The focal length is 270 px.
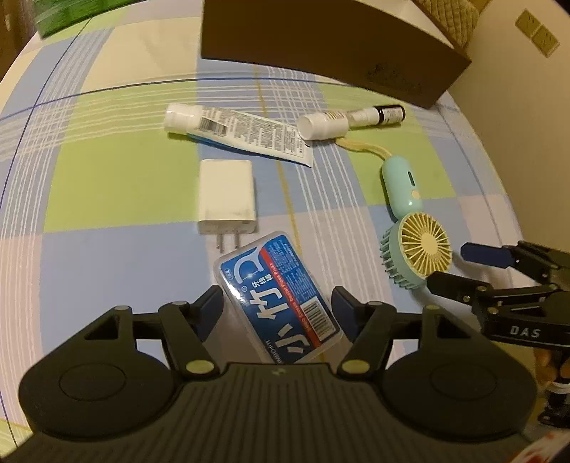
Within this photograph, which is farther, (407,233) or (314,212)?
(314,212)

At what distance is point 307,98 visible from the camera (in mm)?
282

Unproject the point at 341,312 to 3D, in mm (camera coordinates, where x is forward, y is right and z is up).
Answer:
(121, 30, -41)

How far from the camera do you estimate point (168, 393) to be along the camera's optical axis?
0.048 meters

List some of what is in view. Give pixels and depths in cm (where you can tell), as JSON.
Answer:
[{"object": "white pill bottle", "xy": [322, 125], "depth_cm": 23.0}, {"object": "dark spray bottle", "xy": [378, 115], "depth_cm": 27.2}, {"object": "white charger", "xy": [226, 196], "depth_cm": 18.5}, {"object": "toothpaste tube", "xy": [242, 134], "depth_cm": 22.8}, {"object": "clear floss-pick box", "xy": [281, 296]}]

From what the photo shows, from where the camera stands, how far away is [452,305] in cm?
22.2

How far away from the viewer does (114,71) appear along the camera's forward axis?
0.240 metres

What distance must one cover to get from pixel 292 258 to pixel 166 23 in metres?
0.398

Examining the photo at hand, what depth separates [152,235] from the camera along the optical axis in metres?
0.188

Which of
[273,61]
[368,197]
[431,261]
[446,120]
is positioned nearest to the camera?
[431,261]

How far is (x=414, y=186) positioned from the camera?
222 mm

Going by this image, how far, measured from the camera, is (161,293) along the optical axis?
17.3cm

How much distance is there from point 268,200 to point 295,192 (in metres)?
0.026

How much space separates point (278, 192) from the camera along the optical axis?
0.741 feet

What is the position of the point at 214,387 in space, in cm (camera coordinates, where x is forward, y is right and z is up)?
(5.2, -1.5, -3.7)

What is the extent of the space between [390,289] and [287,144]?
162 millimetres

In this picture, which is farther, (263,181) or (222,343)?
(263,181)

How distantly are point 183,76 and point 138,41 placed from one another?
12.4 cm
